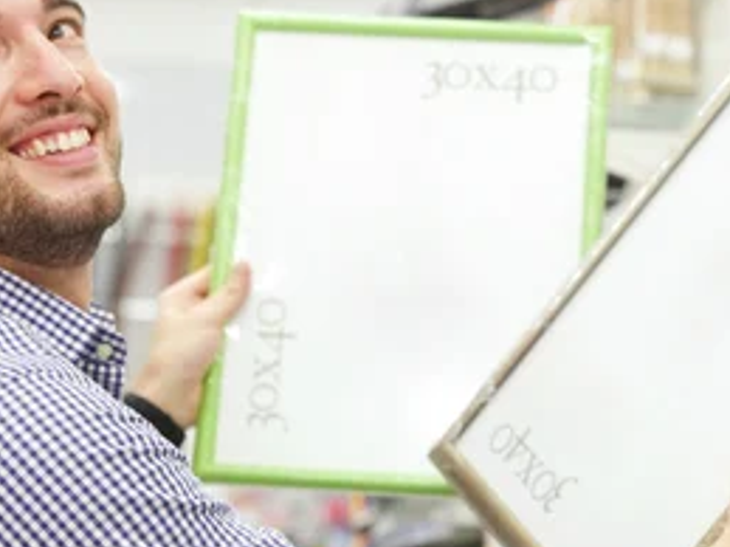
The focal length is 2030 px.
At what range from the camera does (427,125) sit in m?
2.24

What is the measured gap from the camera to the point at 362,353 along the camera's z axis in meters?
2.18

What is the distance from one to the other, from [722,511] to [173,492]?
18.0 inches

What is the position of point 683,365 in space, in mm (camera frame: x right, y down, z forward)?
(272, 78, 1724)

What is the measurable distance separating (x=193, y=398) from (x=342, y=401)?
0.52 feet

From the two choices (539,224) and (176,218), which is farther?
(176,218)

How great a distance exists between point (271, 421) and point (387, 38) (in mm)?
453

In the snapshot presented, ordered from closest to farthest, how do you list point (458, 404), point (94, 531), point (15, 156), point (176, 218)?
point (94, 531) → point (15, 156) → point (458, 404) → point (176, 218)

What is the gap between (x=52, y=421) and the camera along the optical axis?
1.44m

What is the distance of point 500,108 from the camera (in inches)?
87.6

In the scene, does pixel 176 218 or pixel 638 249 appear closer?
pixel 638 249

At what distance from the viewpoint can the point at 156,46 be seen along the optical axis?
11209 mm

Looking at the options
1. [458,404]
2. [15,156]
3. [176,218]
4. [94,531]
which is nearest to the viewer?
[94,531]

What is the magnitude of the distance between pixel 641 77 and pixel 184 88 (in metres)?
8.14

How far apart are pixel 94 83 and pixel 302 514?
6.91m

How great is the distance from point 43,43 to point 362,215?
562 mm

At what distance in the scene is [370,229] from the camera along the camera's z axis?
222 cm

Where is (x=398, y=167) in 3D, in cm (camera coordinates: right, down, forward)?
(4, -12, 224)

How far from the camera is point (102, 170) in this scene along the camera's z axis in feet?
5.82

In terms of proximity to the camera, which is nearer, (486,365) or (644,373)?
(644,373)

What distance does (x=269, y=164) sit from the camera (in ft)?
7.37

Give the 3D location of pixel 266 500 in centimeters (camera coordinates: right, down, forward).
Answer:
(-43, 98, 882)

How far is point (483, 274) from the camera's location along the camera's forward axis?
2.19 meters
